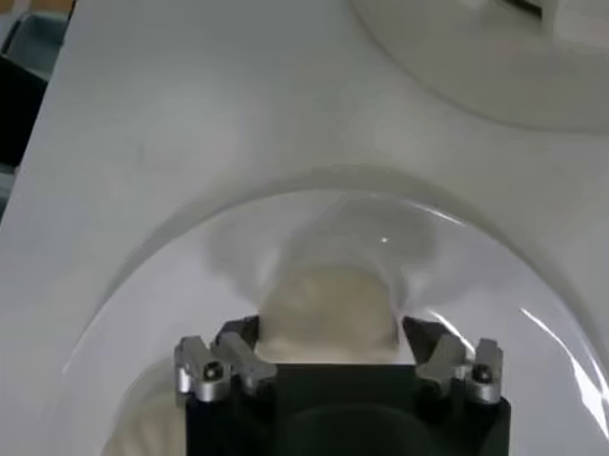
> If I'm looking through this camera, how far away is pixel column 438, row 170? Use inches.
That's 10 in.
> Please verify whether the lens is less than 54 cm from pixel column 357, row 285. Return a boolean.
true
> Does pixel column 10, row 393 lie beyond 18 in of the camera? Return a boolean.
false
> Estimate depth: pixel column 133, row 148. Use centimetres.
27 cm.
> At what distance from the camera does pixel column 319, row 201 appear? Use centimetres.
Roughly 23 cm from the viewpoint.
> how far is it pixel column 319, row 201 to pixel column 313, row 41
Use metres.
Around 0.12 m.
